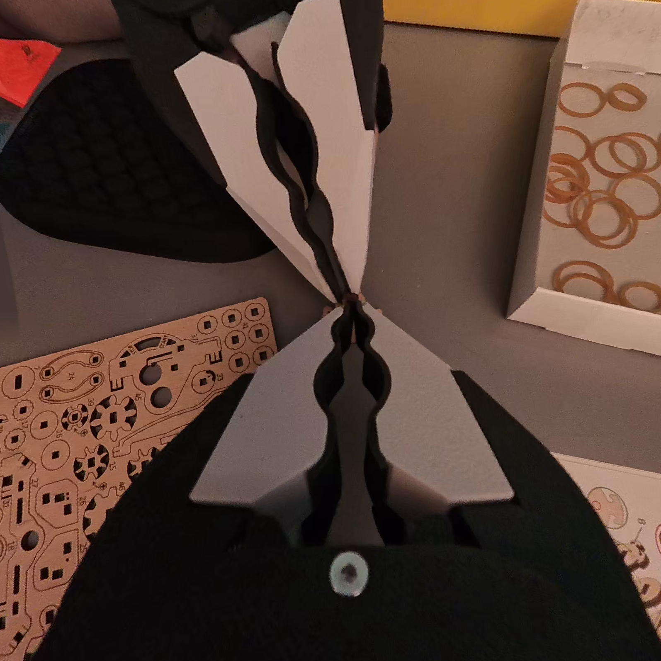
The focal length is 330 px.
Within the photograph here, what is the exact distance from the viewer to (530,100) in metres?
0.204

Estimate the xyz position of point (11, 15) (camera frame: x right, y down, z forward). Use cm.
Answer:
(-21.6, -21.5, 25.6)

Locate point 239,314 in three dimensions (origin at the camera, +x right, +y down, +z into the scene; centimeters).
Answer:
(-4.5, -0.7, 17.6)

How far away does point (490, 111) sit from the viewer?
20.5 centimetres

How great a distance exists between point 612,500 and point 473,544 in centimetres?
12.0

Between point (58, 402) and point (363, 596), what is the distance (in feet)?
0.605

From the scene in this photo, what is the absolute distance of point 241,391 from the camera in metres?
0.092

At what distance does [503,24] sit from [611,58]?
71 mm

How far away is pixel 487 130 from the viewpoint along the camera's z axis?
200 millimetres

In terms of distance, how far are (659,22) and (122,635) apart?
325mm

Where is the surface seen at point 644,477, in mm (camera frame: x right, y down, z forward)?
(133, 63, 128)

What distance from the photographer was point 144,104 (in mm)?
213

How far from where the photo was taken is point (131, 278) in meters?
0.193

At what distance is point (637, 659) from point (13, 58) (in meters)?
1.959

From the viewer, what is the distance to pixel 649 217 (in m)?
0.166

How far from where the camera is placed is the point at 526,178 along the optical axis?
186 millimetres

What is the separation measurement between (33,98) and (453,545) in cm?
35.5

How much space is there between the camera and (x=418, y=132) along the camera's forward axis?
20.6 centimetres
